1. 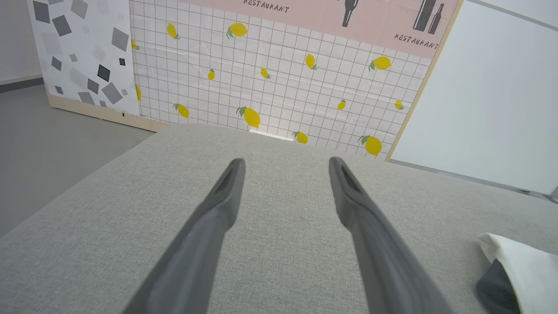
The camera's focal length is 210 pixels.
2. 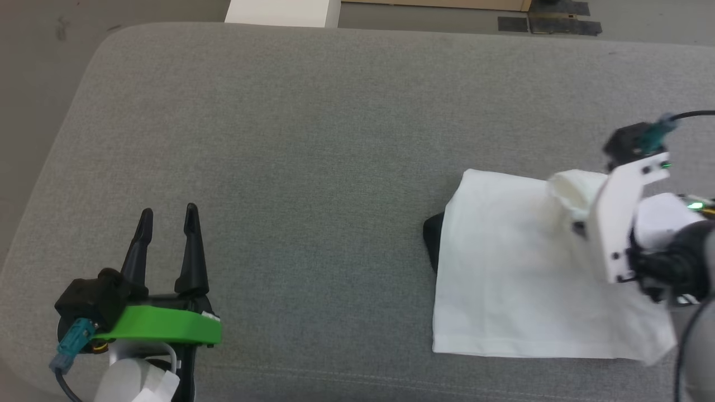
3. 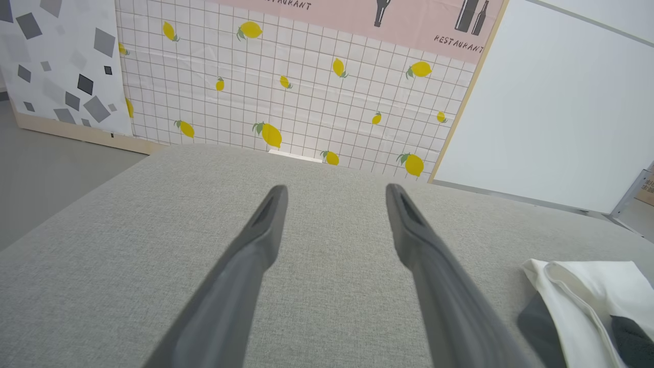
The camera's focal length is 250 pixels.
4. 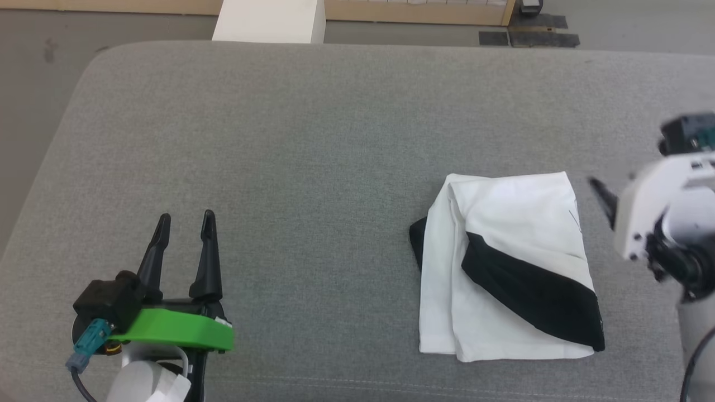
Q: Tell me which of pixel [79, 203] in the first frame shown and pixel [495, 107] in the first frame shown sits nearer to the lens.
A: pixel [79, 203] in the first frame shown
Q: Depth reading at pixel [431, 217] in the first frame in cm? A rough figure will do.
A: 33 centimeters
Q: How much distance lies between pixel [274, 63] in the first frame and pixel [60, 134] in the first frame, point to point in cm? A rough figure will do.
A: 109 centimeters
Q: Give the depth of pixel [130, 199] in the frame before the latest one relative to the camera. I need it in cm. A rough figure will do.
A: 32 centimeters
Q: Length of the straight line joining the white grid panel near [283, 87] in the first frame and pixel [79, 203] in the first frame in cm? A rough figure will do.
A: 80 centimeters
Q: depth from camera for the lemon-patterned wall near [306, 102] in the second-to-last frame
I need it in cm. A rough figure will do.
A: 93 centimeters
